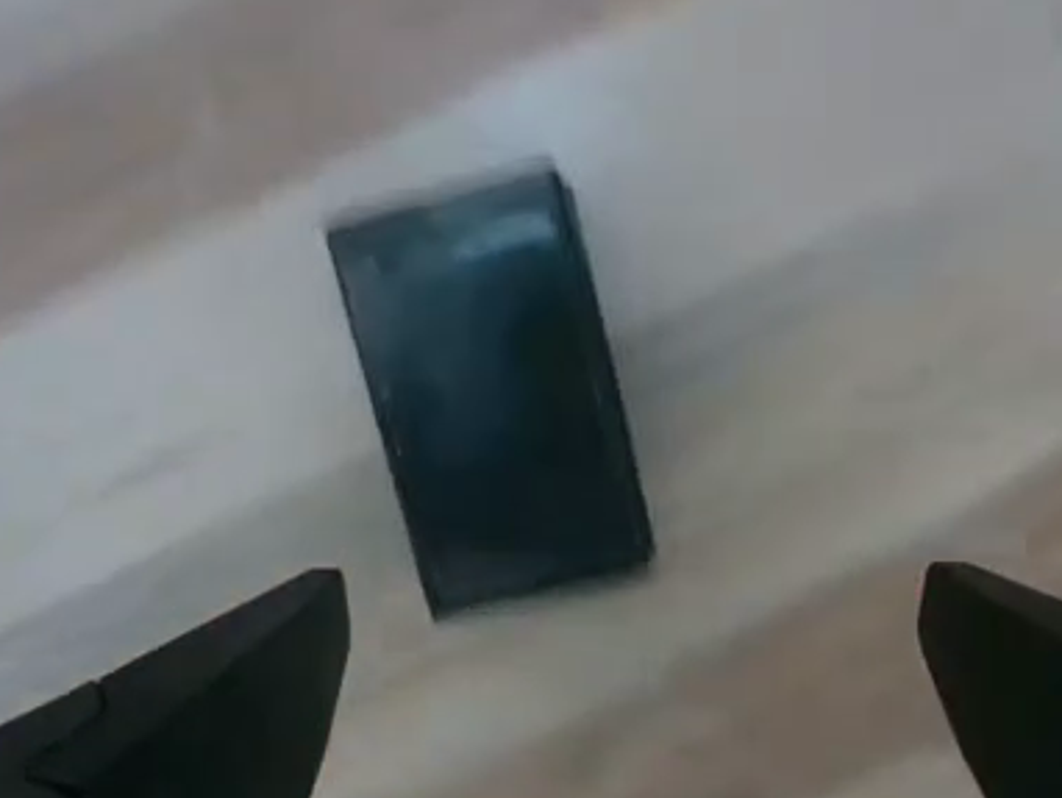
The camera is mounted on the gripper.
how big is the black rectangle located at x=462, y=268 lengthwise
Give it in m. Answer: The longest visible dimension of the black rectangle located at x=462, y=268 is 0.059 meters.
need width of the black rectangle located at x=462, y=268
Give it in m. Answer: The black rectangle located at x=462, y=268 has a width of 0.035 meters.
